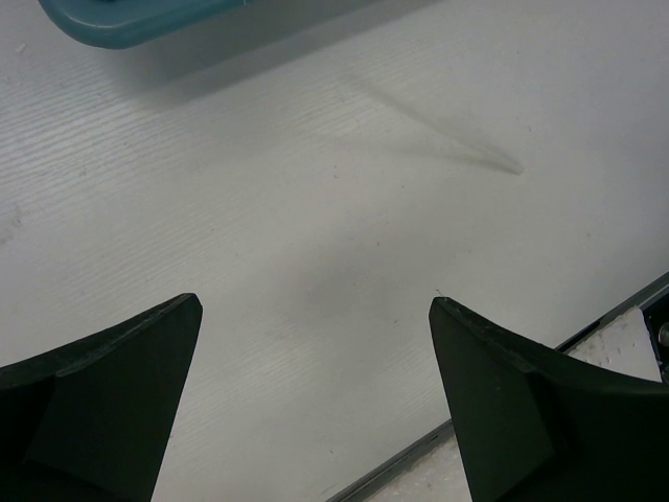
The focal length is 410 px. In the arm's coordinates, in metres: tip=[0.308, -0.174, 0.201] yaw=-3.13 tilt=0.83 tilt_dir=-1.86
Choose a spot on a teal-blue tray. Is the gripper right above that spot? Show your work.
Teal-blue tray: at (100, 23)
Where the gripper would land: (252, 257)
Gap right in the image ~ -0.083 m
Gap up in the image ~ 0.124 m
Image right, in the arm's axes = (cos(yaw), sin(yaw)) = (cos(-3.13), sin(-3.13)) = (-1.000, -0.012)
Image up, in the arm's axes = (-sin(yaw), cos(yaw)) = (0.012, -1.000)
Move = gap right * image right + gap up * image up = -0.083 * (-1.000, -0.012) + 0.124 * (0.012, -1.000) = (0.084, -0.123) m
New position = tip + move = (0.308, -0.174) + (0.084, -0.123) = (0.392, -0.297) m
Distance to move = sqrt(0.084**2 + (-0.123)**2) = 0.149 m
Lined up (within 0.02 m)? 0.149 >= 0.02, so no
